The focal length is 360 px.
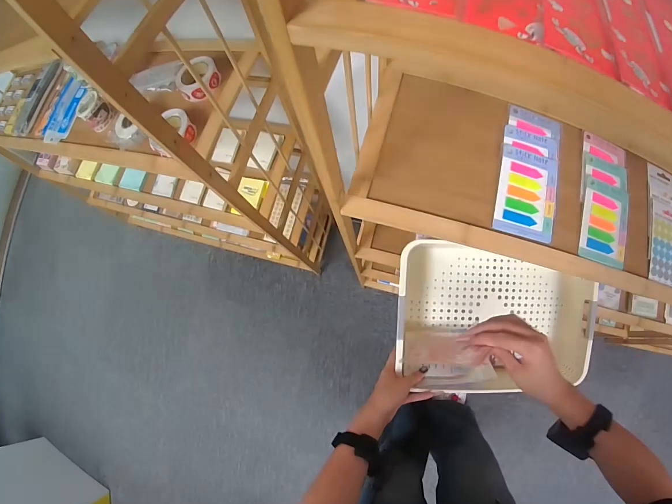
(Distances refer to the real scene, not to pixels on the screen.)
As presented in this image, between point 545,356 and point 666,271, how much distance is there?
23.4 cm

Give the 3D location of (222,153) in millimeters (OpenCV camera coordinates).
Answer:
(-252, -213, 725)

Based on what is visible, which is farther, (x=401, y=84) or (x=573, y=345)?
(x=573, y=345)

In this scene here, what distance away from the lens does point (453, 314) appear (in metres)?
0.62

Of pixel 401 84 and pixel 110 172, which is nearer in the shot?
pixel 401 84

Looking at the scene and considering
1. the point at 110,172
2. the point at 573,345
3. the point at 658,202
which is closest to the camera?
the point at 658,202

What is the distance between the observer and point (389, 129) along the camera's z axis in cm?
40.0

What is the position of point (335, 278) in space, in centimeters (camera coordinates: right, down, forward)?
(-0.2, 9.7, 130.7)

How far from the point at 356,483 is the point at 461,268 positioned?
409 mm

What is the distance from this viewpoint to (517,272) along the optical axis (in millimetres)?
597

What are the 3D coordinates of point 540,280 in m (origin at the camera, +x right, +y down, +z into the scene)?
(0.387, 0.054, 0.591)

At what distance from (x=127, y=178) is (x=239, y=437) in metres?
0.99

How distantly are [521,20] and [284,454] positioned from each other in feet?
4.52

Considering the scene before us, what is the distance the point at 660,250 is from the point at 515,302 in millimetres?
306

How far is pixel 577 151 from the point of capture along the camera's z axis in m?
0.37

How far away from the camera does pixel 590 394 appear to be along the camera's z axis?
1122 millimetres

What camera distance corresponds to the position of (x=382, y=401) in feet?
1.61

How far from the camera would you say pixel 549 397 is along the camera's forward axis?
328 mm

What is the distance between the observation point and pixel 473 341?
0.39 m

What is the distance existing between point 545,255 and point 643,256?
0.16 meters

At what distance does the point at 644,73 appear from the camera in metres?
0.11

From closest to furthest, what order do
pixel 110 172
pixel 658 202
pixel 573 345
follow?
pixel 658 202
pixel 573 345
pixel 110 172
